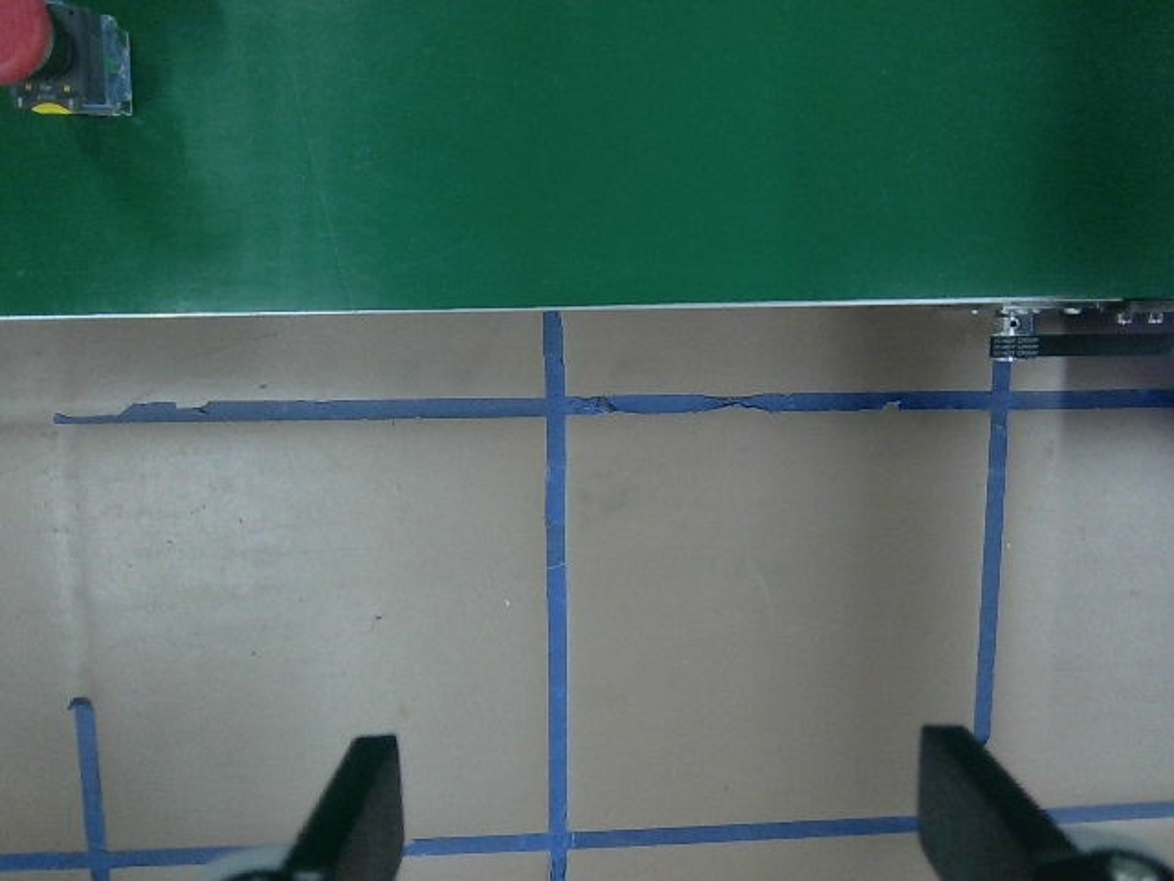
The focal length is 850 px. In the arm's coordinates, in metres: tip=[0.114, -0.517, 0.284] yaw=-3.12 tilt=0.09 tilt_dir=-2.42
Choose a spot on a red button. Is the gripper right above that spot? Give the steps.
Red button: at (37, 48)
Spot straight below the gripper: (579, 521)
Error right in the image ≈ -0.192 m
Error up in the image ≈ 0.193 m
Image right, in the arm's axes = (cos(yaw), sin(yaw)) = (cos(-3.12), sin(-3.12)) = (-1.000, -0.022)
Image up, in the arm's axes = (-sin(yaw), cos(yaw)) = (0.022, -1.000)
Move = error right · image right + error up · image up = -0.192 · (-1.000, -0.022) + 0.193 · (0.022, -1.000) = (0.196, -0.189) m
Target = tip + move = (0.114, -0.517) + (0.196, -0.189) = (0.310, -0.706) m
Length of the move = √(0.196² + (-0.189)²) = 0.272 m
Lined up (within 0.02 m)? 0.272 ≥ 0.02, so no
